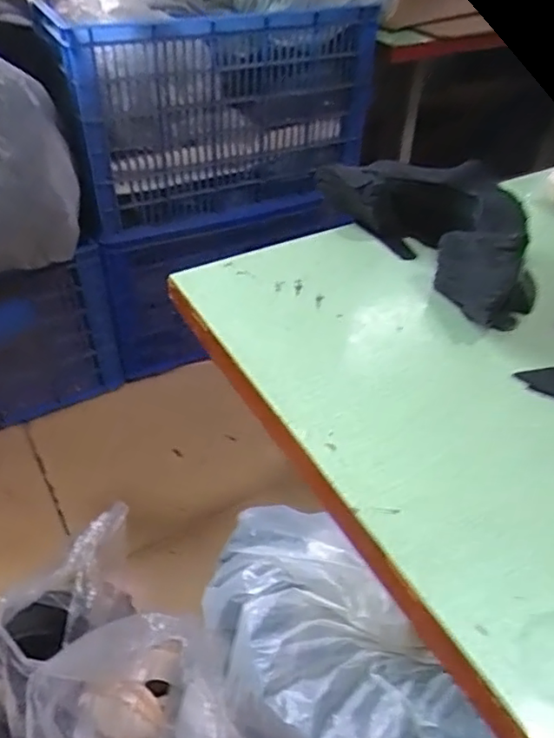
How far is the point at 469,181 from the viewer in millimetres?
620

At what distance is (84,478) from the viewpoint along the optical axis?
4.280 ft

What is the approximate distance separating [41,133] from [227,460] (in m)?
0.741

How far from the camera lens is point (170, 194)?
4.160 ft

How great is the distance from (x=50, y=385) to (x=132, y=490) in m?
0.323

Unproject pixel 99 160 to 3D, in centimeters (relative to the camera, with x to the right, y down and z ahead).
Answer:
(-34.6, -40.7, 114.4)

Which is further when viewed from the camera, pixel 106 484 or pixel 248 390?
pixel 106 484

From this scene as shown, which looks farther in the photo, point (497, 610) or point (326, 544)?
point (326, 544)

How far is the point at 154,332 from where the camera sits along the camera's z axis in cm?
137.7

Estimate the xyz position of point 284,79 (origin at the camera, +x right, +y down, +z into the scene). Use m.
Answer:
(0.016, -0.635, 1.288)

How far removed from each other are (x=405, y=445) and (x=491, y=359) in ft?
0.442

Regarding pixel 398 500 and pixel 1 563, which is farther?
pixel 1 563

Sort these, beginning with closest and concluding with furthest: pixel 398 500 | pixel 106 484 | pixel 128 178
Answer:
1. pixel 398 500
2. pixel 128 178
3. pixel 106 484

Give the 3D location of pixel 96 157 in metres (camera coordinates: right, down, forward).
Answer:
(-0.349, -0.410, 1.139)

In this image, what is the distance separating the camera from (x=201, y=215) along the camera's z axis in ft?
4.351

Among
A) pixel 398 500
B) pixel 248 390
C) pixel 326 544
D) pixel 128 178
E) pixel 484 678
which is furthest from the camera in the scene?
pixel 128 178

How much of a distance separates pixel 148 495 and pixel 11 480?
0.972 feet

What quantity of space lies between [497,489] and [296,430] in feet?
0.469

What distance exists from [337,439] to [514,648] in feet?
0.557

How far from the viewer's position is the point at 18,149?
979 mm

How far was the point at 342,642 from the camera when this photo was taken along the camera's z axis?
0.583 meters

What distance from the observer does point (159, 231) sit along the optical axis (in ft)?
4.249

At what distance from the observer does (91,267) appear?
1261 millimetres
